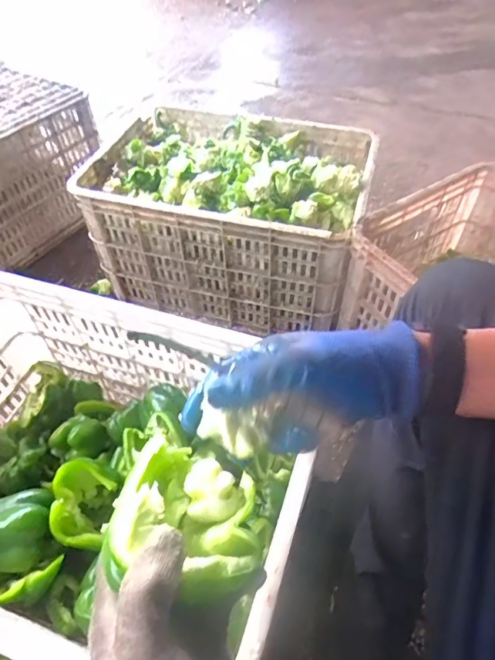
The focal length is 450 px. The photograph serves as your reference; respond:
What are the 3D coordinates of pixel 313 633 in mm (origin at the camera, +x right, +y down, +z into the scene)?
(80, 369, 543)

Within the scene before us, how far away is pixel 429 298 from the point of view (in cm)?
41.9

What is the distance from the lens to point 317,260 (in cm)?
70.8

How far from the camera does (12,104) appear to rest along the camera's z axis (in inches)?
39.78

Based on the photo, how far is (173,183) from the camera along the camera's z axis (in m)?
0.798

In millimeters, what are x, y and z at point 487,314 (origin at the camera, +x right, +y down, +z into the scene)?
(215, -13, 401)

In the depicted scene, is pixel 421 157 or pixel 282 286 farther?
pixel 421 157

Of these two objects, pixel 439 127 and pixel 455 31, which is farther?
pixel 455 31

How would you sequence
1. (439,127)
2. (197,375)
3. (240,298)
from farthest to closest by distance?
(439,127), (240,298), (197,375)

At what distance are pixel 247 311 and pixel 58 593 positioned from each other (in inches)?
20.63

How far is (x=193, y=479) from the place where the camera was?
28.9 cm

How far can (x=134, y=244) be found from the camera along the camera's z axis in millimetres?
819

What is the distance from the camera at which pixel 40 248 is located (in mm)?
1089

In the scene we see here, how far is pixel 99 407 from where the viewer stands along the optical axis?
2.260 feet

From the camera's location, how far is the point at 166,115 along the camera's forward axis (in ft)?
3.123

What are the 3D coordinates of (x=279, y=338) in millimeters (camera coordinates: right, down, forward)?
(24, 6, 340)

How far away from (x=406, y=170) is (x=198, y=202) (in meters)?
0.627

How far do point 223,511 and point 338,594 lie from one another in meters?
0.320

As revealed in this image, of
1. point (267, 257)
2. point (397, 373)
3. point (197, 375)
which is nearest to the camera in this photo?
point (397, 373)

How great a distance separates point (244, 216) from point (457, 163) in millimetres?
741

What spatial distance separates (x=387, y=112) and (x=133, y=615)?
1.343 metres

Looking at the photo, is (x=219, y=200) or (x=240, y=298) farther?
(x=240, y=298)

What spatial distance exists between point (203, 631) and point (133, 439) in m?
0.338
